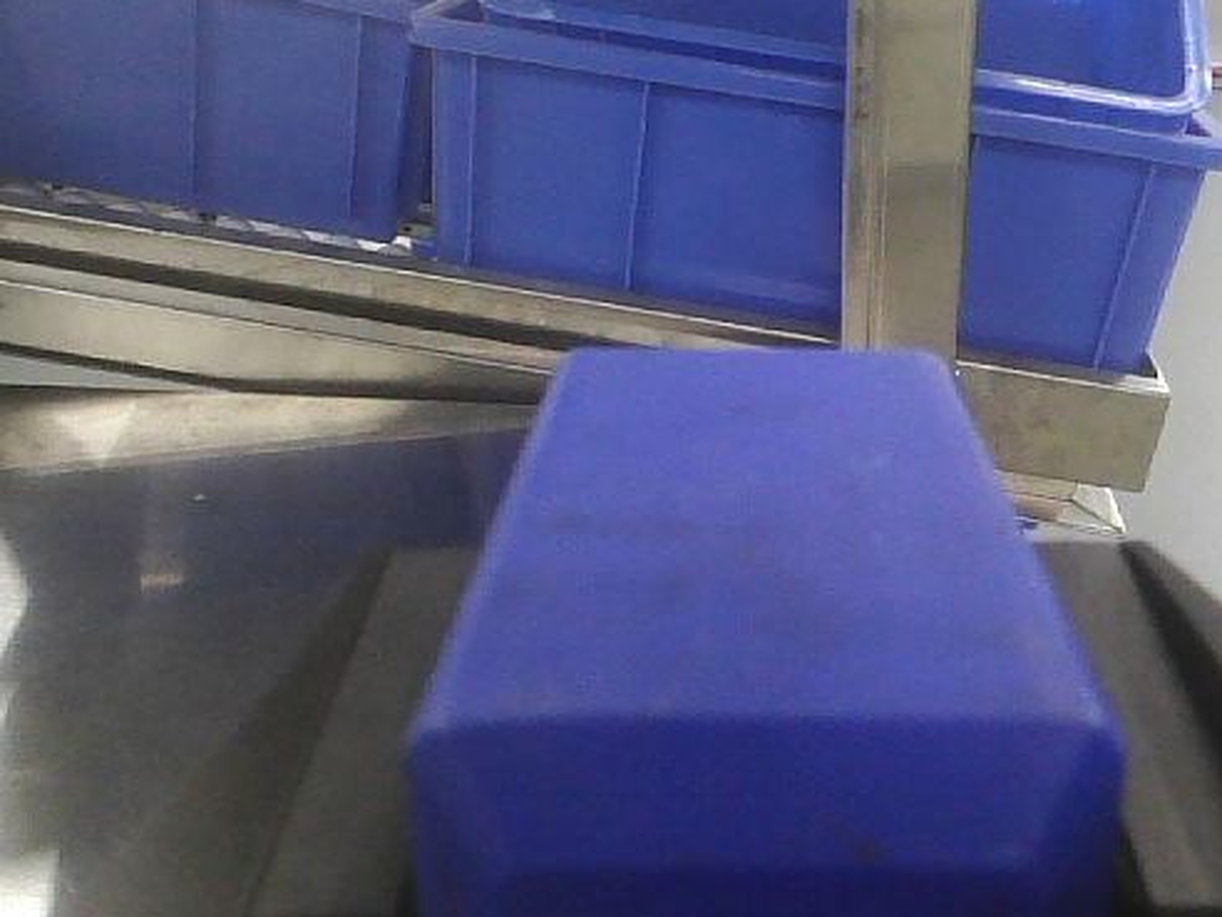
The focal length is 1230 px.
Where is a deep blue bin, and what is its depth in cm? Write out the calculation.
Position in the image: (763, 677)
Endpoints: (448, 641), (1076, 641)
Apparent size = 1076 - 448 = 628 px
Actual size: about 3.9 cm
Distance = focal length * actual size / apparent size = 1230 * 3.9 / 628 = 7.6 cm
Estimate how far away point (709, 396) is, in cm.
10.7
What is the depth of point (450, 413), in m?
0.686
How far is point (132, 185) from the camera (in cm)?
79.4
